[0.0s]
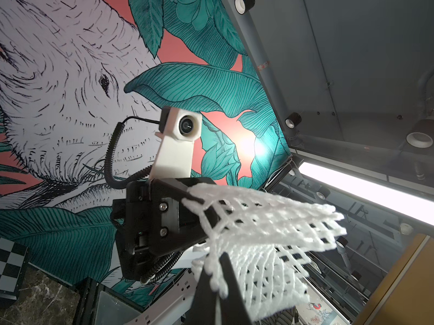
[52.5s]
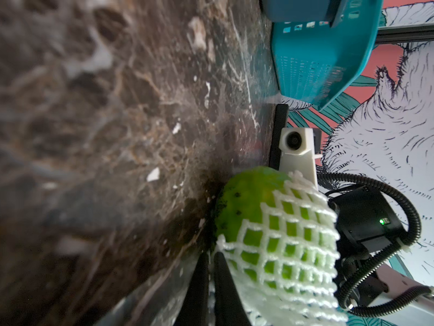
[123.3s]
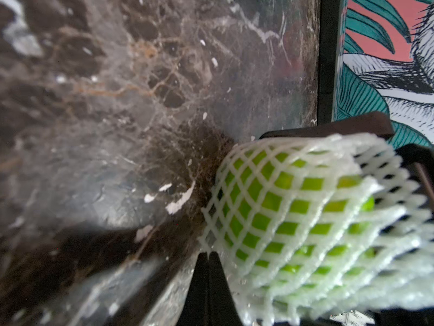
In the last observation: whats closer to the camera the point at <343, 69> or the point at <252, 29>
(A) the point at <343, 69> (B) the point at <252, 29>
(B) the point at <252, 29>
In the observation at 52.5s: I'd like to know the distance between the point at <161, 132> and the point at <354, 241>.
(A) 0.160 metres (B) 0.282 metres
(B) 0.282 metres
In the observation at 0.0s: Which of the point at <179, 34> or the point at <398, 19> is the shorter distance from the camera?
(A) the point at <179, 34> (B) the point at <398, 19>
(A) the point at <179, 34>
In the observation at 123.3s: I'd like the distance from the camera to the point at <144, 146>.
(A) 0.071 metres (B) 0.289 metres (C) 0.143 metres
(A) 0.071 metres
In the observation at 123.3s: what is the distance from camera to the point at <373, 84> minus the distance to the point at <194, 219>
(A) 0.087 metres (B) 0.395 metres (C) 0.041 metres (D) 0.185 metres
(B) 0.395 metres
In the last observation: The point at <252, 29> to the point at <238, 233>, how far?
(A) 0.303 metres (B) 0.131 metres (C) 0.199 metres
(B) 0.131 metres
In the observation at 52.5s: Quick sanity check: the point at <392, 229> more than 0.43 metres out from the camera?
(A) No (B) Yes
(A) No
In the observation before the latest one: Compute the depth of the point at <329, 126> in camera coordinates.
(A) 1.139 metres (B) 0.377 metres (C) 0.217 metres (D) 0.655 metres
(D) 0.655 metres
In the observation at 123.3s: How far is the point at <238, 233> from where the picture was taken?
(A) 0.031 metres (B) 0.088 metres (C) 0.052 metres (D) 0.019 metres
(B) 0.088 metres
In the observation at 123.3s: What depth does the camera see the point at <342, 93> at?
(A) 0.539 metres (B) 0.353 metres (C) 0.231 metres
(A) 0.539 metres
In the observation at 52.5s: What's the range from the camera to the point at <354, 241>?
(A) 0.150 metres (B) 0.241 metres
(B) 0.241 metres
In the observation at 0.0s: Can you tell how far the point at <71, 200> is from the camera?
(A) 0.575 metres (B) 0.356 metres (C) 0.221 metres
(A) 0.575 metres
